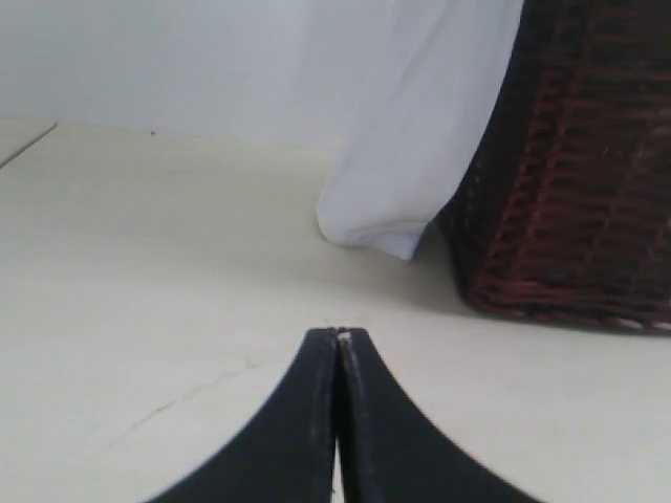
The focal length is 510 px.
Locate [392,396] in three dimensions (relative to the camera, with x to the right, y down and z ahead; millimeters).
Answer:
(10, 28, 86)

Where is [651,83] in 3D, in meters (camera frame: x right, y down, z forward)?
(0.194, -0.089, 0.318)

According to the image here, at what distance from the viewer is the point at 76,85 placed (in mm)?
652

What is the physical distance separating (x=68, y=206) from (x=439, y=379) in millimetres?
394

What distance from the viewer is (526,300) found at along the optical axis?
0.409 meters

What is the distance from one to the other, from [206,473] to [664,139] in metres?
0.368

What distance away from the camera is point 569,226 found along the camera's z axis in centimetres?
37.5

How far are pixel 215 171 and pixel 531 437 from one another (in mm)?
442

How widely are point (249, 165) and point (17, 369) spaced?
0.365m

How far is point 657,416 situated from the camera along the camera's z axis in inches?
14.25

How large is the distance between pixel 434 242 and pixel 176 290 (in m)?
0.257

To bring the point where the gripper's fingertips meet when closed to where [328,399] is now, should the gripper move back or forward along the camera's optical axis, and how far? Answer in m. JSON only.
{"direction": "back", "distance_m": 0.033}

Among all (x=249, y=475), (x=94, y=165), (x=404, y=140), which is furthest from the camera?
(x=94, y=165)

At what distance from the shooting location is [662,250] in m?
0.386

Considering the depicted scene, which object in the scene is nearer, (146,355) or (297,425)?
(297,425)

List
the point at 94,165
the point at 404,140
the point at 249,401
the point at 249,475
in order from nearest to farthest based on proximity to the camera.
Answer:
the point at 249,475 → the point at 249,401 → the point at 404,140 → the point at 94,165

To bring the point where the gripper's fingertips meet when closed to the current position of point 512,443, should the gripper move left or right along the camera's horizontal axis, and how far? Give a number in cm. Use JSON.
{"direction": "right", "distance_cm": 11.2}

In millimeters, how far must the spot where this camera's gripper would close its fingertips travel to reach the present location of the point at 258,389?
247

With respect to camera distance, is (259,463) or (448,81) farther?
(448,81)

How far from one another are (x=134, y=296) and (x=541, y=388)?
0.317 metres

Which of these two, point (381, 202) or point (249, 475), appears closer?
point (249, 475)

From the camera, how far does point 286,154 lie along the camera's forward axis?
687mm

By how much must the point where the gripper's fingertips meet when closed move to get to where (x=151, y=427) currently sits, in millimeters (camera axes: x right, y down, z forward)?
(-112, 89, 196)

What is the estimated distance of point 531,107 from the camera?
35.2 cm

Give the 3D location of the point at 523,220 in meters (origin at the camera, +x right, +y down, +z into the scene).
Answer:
(0.140, -0.006, 0.380)

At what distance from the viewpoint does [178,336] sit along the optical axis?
1.255 feet

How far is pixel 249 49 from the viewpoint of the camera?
62.6cm
